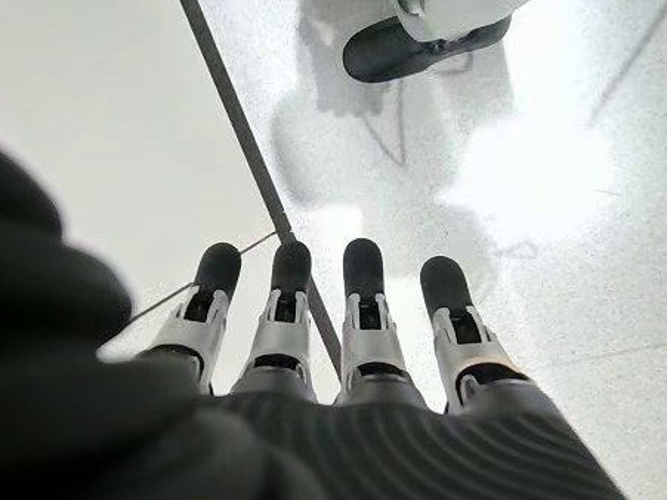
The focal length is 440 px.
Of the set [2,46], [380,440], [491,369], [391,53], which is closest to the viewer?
[380,440]

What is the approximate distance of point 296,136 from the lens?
2.018ft

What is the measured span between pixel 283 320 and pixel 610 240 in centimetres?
53.9

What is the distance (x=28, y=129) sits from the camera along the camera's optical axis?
0.936 feet

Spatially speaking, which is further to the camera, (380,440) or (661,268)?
(661,268)

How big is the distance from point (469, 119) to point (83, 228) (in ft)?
1.474

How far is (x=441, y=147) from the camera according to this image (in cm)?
57.4

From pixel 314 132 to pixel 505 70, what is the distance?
0.789 feet

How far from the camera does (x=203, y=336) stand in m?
0.098

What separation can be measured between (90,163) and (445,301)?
0.310m

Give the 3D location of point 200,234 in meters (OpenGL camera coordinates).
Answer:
(-0.130, 0.016, -0.418)

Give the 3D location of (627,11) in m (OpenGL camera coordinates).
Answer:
(0.301, 0.246, -0.486)

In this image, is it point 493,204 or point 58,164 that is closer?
point 58,164

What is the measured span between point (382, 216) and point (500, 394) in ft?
1.773

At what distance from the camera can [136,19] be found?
1.433 ft

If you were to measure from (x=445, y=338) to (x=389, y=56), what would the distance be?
47.7 cm

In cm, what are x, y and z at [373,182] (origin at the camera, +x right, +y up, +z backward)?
(5.3, 9.2, -60.8)

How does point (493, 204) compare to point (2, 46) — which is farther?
point (493, 204)

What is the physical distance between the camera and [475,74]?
541mm

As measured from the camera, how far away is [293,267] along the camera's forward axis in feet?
0.481

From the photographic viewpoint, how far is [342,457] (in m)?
0.059

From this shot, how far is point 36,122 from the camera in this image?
0.293 metres

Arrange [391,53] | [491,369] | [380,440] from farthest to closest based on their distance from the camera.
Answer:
[391,53], [491,369], [380,440]
